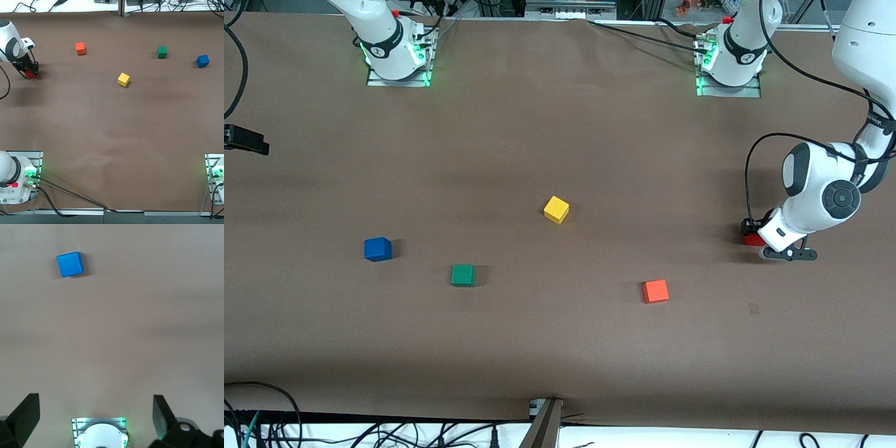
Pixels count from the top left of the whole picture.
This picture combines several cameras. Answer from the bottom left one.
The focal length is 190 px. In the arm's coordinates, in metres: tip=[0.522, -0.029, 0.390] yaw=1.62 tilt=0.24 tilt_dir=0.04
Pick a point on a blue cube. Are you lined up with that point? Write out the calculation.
Blue cube: at (70, 264)
Where the gripper would land: (106, 301)
Gap right in the image ≈ -0.081 m
Gap up in the image ≈ 0.100 m
Image right, in the arm's axes = (cos(yaw), sin(yaw)) = (cos(1.62), sin(1.62)) = (-0.049, 0.999)
Image up, in the arm's axes = (-sin(yaw), cos(yaw)) = (-0.999, -0.049)
Move = gap right × image right + gap up × image up = -0.081 × (-0.049, 0.999) + 0.100 × (-0.999, -0.049) = (-0.096, -0.086) m
New position = tip + move = (0.522, -0.029) + (-0.096, -0.086) = (0.426, -0.115) m
Length of the move = √((-0.096)² + (-0.086)²) = 0.129 m
Lined up (within 0.02 m)? 0.129 ≥ 0.02, so no
